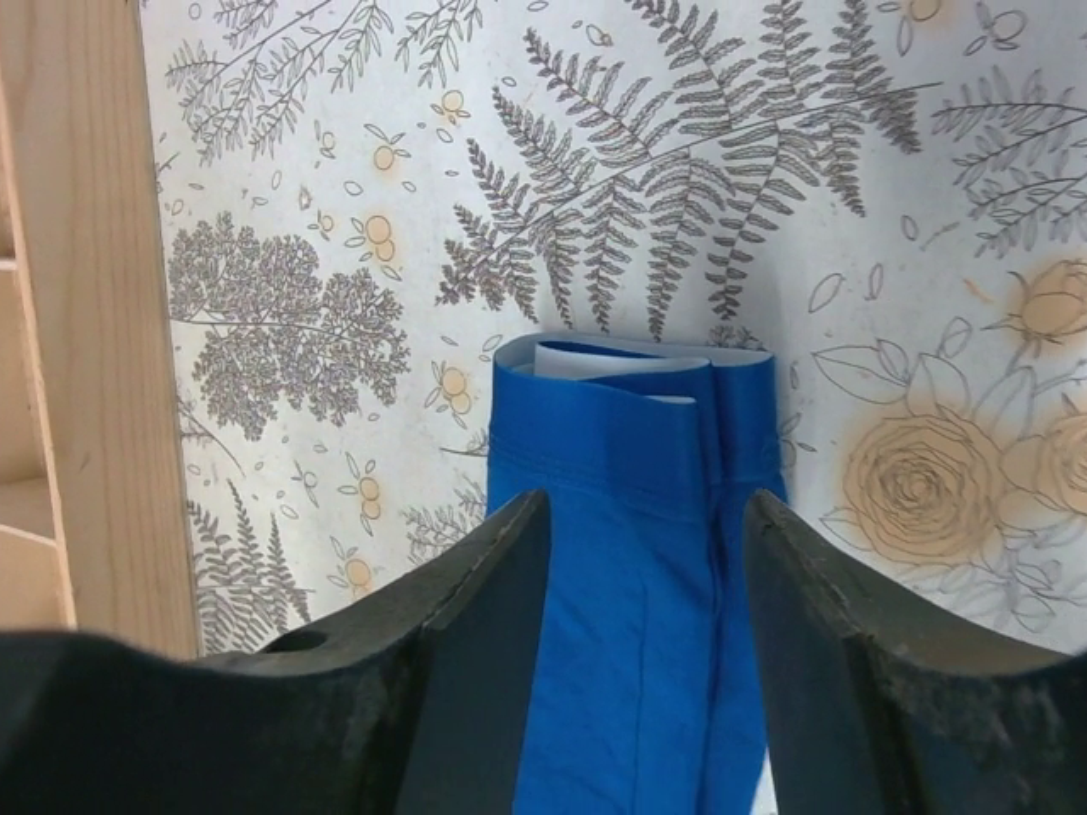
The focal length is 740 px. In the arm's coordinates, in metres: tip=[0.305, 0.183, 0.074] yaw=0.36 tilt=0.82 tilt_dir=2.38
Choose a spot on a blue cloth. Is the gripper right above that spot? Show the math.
Blue cloth: pixel (632, 423)
Spot straight below the gripper: (721, 460)
Offset right in the picture ≈ -0.021 m
Offset up in the picture ≈ 0.010 m
Picture right, in the arm's axes = (cos(yaw), sin(yaw)) = (cos(0.36), sin(0.36)) = (0.936, 0.352)
Picture up, in the arm's axes = (-sin(yaw), cos(yaw)) = (-0.352, 0.936)
Move = offset right × picture right + offset up × picture up = -0.021 × (0.936, 0.352) + 0.010 × (-0.352, 0.936) = (-0.023, 0.002) m
Target = tip + move = (0.305, 0.183) + (-0.023, 0.002) = (0.282, 0.185) m
Distance to move = √((-0.023)² + 0.002²) = 0.023 m
Lined up (within 0.02 m)? 0.023 ≥ 0.02, so no
